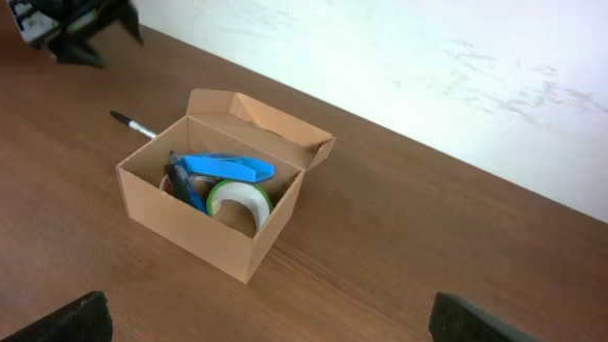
L/R of the white tape roll at pixel (245, 193) w.r.t. gripper: left
forward gap from the jaw tips along the approach axis to the white tape roll at pixel (245, 193) (millimetres): 341
